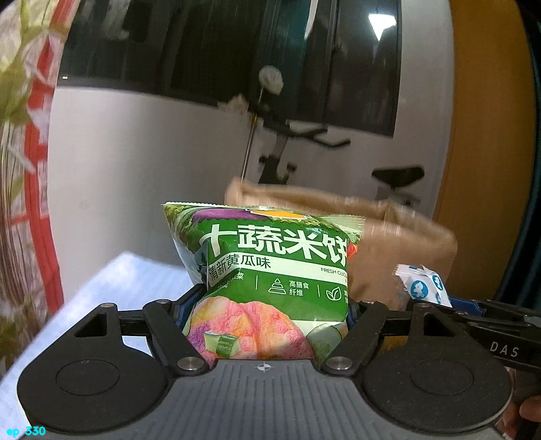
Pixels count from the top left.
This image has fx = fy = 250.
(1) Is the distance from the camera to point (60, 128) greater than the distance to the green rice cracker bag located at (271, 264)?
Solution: Yep.
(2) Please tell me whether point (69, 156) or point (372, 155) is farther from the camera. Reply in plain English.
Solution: That's point (372, 155).
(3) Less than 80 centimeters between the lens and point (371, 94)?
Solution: Nope.
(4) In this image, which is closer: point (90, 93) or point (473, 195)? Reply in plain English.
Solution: Point (473, 195) is closer to the camera.
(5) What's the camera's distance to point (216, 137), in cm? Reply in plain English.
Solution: 141.9 centimeters from the camera.
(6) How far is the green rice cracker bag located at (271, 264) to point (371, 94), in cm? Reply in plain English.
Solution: Approximately 150.1 centimeters.
